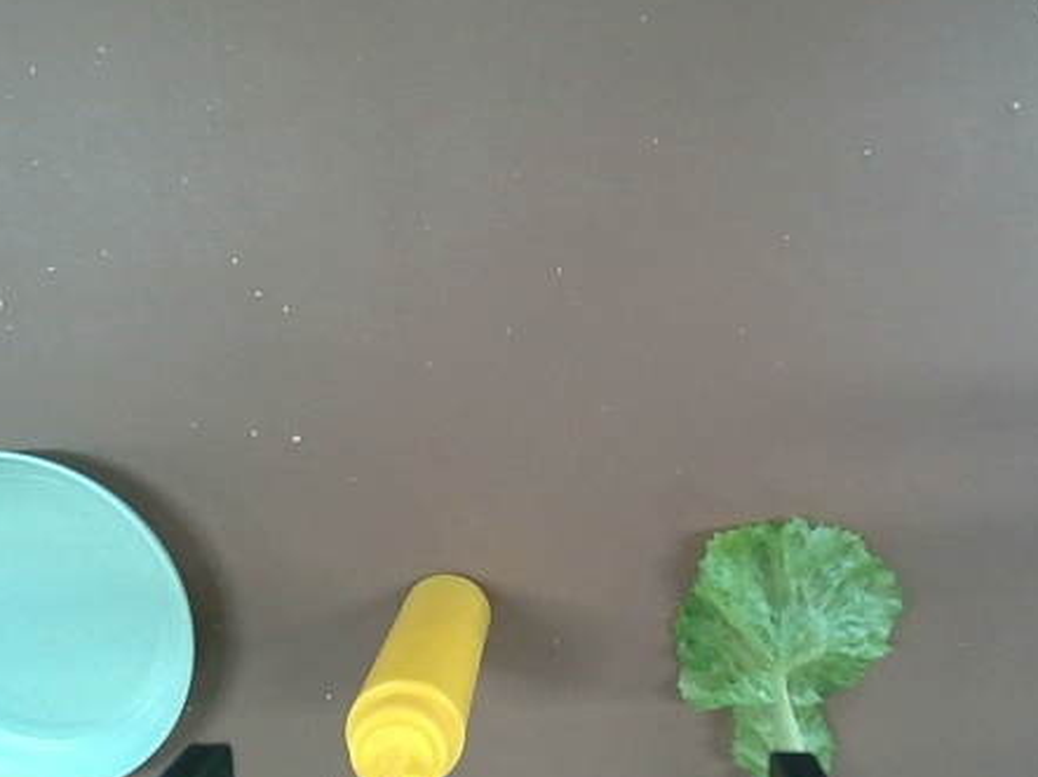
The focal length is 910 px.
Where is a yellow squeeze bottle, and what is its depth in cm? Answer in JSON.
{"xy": [405, 728], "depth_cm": 34.7}
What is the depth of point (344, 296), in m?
0.47
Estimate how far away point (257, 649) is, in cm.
50.6
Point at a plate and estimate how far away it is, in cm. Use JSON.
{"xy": [12, 623], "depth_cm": 50.3}
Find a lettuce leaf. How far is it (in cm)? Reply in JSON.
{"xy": [790, 611], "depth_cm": 46.6}
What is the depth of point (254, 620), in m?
0.50
